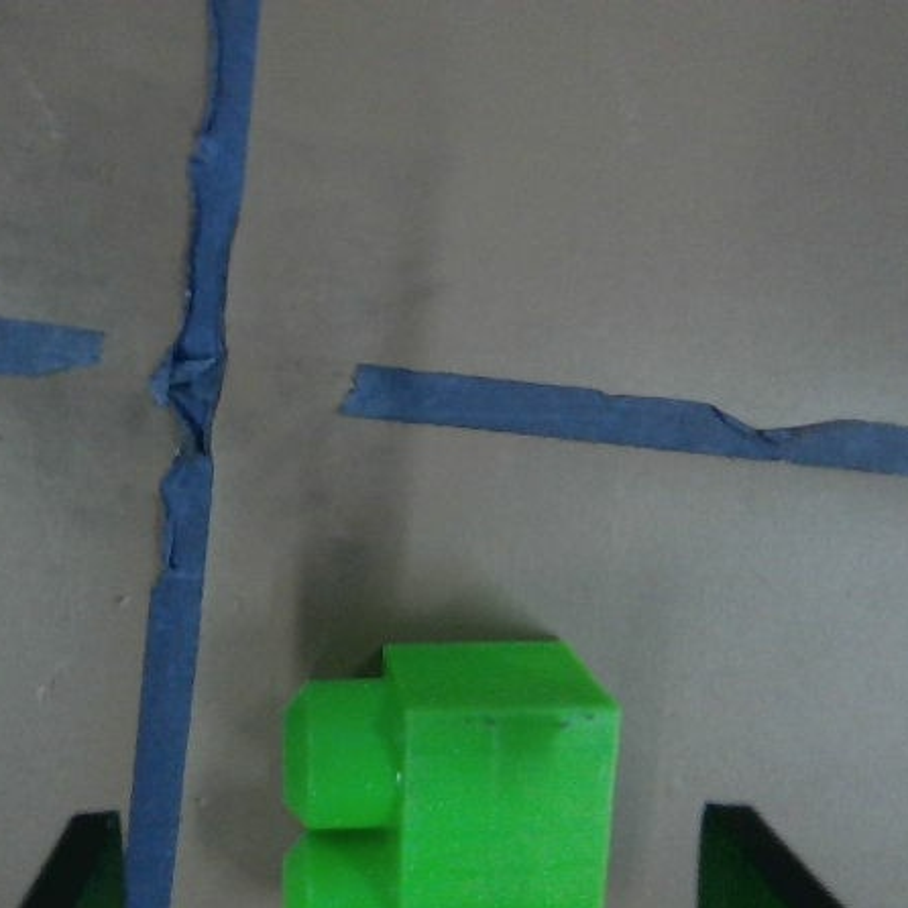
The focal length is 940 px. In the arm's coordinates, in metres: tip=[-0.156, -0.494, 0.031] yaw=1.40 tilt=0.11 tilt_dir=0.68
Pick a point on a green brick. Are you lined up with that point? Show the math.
Green brick: pixel (495, 815)
Spot straight below the gripper: (406, 830)
Offset right in the picture ≈ 0.016 m
Offset up in the picture ≈ 0.002 m
Picture right, in the arm's axes = (cos(yaw), sin(yaw)) = (cos(1.40), sin(1.40)) = (0.170, 0.985)
Picture up, in the arm's axes = (-sin(yaw), cos(yaw)) = (-0.985, 0.170)
Move = offset right · picture right + offset up · picture up = 0.016 · (0.170, 0.985) + 0.002 · (-0.985, 0.170) = (0.001, 0.016) m
Goal = tip + move = (-0.156, -0.494) + (0.001, 0.016) = (-0.155, -0.478) m
Distance to move = √(0.001² + 0.016²) = 0.016 m
Lined up (within 0.02 m)? 0.016 < 0.02, so yes
